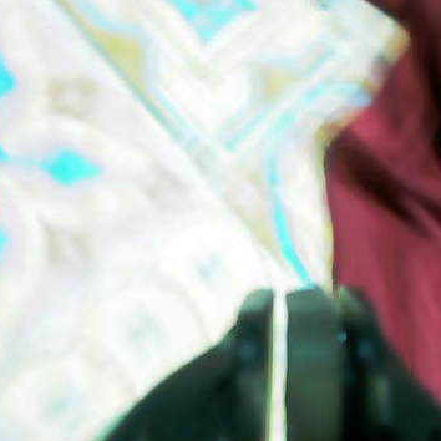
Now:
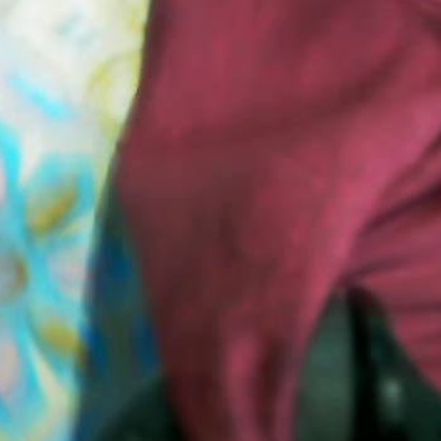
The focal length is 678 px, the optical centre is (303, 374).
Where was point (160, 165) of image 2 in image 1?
out of view
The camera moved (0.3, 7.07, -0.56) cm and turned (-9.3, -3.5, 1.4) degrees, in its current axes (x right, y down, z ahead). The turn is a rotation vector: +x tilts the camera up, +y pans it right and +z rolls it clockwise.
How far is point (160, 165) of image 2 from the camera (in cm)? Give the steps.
Match in image 1: out of view, so can't triangulate
Depth by eye ≈ 17.8 cm
